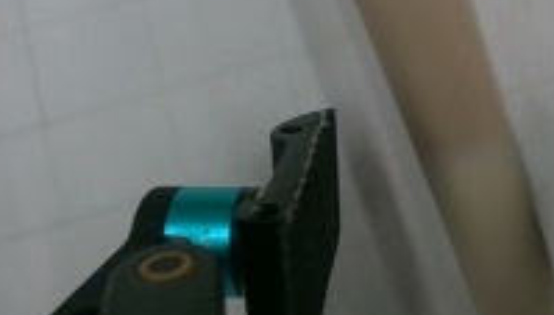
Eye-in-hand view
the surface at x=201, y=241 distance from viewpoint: 2.9 inches
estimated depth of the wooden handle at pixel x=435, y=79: 4.3 inches
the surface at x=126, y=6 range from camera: 5.0 inches
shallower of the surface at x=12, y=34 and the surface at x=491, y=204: the surface at x=491, y=204
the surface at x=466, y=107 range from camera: 4.2 inches
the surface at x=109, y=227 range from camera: 4.8 inches
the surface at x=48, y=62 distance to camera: 5.0 inches
